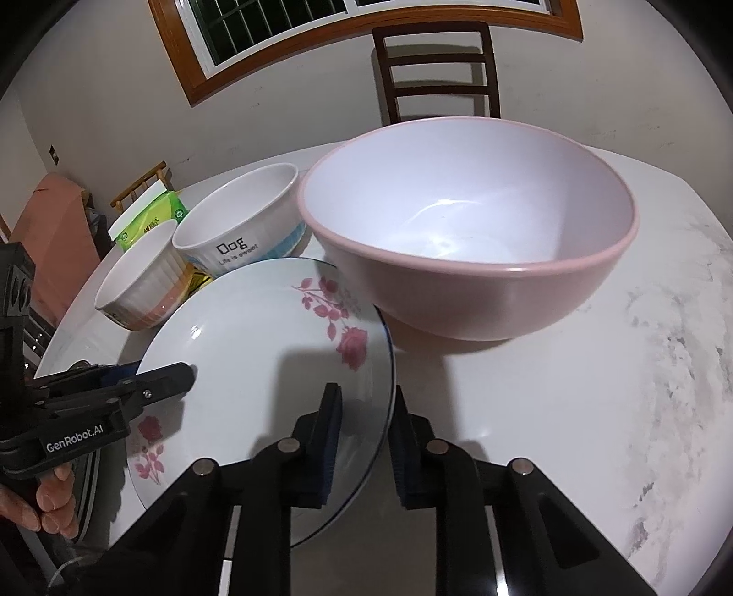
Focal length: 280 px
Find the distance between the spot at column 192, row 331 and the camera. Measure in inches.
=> Approximately 6.7 inches
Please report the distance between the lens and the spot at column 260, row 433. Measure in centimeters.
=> Approximately 13.2 centimeters
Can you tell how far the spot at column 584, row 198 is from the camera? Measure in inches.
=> Approximately 4.0 inches
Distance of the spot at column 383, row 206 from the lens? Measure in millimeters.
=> Approximately 159 millimeters
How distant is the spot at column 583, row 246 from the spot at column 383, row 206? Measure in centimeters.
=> Approximately 11.6 centimeters
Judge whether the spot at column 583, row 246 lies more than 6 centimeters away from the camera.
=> Yes
